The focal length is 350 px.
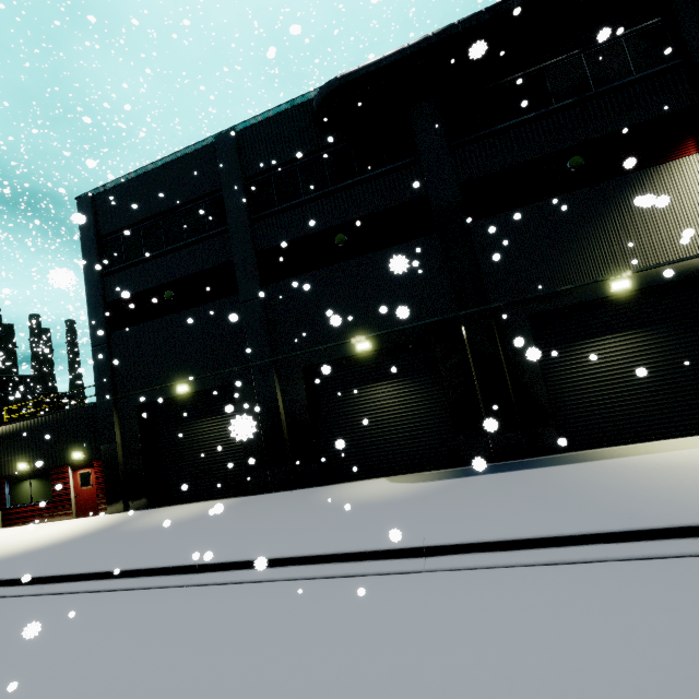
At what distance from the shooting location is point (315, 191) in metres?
13.8

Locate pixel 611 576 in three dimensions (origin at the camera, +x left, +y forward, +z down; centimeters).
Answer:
(-369, 493, 319)

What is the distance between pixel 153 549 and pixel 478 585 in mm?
8298

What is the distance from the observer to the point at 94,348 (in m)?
16.0

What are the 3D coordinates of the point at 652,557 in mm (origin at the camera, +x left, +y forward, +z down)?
(-4431, 5109, 3042)

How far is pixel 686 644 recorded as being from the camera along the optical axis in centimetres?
361

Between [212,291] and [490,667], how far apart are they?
14364 millimetres

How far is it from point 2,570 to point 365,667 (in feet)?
39.4

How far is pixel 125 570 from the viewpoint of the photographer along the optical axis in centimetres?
818

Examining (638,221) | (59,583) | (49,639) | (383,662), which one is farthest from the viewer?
(638,221)

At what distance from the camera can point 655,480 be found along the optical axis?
23.8 ft

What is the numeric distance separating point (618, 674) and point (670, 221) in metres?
12.0

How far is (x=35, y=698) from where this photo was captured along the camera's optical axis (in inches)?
189

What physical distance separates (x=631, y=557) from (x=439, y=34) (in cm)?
1471

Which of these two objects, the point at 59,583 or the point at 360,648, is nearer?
the point at 360,648

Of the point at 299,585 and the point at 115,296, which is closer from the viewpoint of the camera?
the point at 299,585

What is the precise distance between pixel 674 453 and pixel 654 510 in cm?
379

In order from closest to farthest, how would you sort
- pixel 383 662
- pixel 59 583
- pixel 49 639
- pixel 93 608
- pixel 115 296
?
pixel 383 662
pixel 49 639
pixel 93 608
pixel 59 583
pixel 115 296

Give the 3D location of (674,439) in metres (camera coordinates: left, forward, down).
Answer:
(-9.05, 9.73, 2.51)

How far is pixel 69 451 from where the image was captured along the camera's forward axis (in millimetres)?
16234

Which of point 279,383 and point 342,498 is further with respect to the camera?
point 279,383

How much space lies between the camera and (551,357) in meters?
11.3

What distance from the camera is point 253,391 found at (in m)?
13.8
